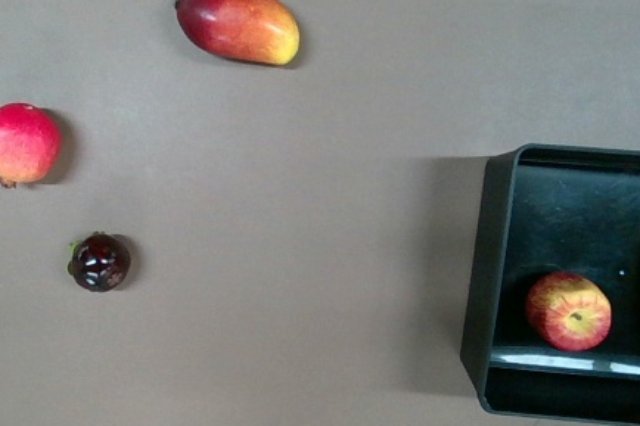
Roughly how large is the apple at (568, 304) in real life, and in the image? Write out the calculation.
True size ≈ 7.4 cm
Edge pixels: (568, 273), (568, 351)
Size in the image = 351 − 273 = 78 px
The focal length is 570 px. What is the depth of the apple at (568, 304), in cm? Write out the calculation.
Distance = focal length × true size ÷ size in the image = 570 × 7.4 ÷ 78 = 54.1 cm
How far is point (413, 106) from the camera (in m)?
0.57
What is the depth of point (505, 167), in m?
0.50
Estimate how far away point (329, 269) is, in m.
0.61
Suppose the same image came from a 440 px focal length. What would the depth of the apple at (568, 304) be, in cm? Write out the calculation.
Distance = focal length × true size ÷ size in the image = 440 × 7.4 ÷ 78 = 41.7 cm
